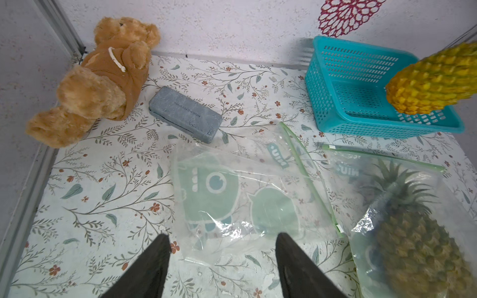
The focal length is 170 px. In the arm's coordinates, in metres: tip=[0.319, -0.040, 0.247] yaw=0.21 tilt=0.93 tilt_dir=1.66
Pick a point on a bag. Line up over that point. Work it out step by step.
Bag: pixel (242, 200)
Going straight down, the gripper lands at: (207, 236)
Offset right in the picture ≈ 0.068 m
Offset up in the picture ≈ 0.062 m
Picture right, in the arm's axes = (cos(yaw), sin(yaw)) = (cos(0.21), sin(0.21)) = (0.978, 0.208)
Picture up, in the arm's axes = (-sin(yaw), cos(yaw)) = (-0.208, 0.978)
Move = offset right · picture right + offset up · picture up = 0.068 · (0.978, 0.208) + 0.062 · (-0.208, 0.978) = (0.054, 0.075) m
New position = tip + move = (0.319, -0.040) + (0.054, 0.075) = (0.373, 0.035) m
Length of the move = √(0.054² + 0.075²) = 0.092 m
Already lined up (within 0.02 m)? 0.092 ≥ 0.02, so no
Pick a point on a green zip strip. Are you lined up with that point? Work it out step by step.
Green zip strip: pixel (289, 133)
Going straight down, the gripper lands at: (207, 236)
Offset right in the picture ≈ 0.200 m
Offset up in the picture ≈ 0.221 m
Picture right, in the arm's axes = (cos(yaw), sin(yaw)) = (cos(0.21), sin(0.21)) = (0.978, 0.208)
Picture up, in the arm's axes = (-sin(yaw), cos(yaw)) = (-0.208, 0.978)
Move = offset right · picture right + offset up · picture up = 0.200 · (0.978, 0.208) + 0.221 · (-0.208, 0.978) = (0.150, 0.258) m
New position = tip + move = (0.319, -0.040) + (0.150, 0.258) = (0.469, 0.218) m
Length of the move = √(0.150² + 0.258²) = 0.298 m
Lined up (within 0.02 m)? 0.298 ≥ 0.02, so no
